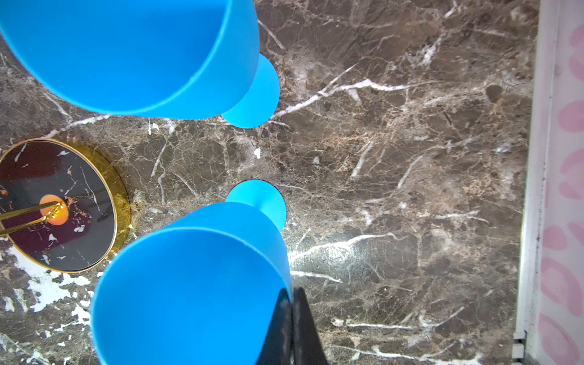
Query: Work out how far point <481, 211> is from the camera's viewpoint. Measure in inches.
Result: 9.2 in.
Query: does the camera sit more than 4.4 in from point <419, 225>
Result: Yes.
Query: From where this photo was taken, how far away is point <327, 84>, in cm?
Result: 21.9 cm.
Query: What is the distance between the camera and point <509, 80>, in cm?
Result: 20.9 cm.
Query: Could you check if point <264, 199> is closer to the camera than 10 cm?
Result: No.
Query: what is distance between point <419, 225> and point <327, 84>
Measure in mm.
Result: 186 mm.
